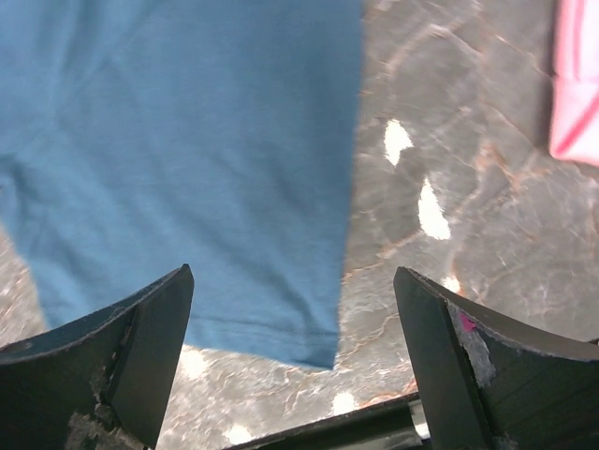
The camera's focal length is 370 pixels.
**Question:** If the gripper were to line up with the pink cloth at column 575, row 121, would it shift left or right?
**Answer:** Right.

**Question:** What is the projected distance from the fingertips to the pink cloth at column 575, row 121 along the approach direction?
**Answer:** About 4.8 centimeters.

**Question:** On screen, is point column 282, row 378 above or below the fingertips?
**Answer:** Below.

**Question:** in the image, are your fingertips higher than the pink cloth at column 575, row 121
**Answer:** No.

